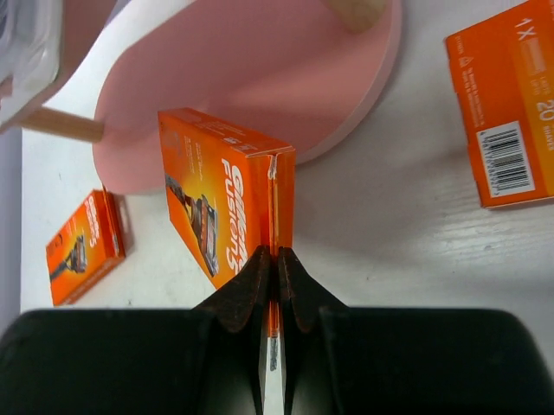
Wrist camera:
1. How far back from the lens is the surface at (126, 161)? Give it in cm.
38.6
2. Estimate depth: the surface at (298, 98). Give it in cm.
24.1
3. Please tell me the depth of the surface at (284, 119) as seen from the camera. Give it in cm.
24.8
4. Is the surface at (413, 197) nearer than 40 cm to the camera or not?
yes
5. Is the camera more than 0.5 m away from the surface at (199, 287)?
no
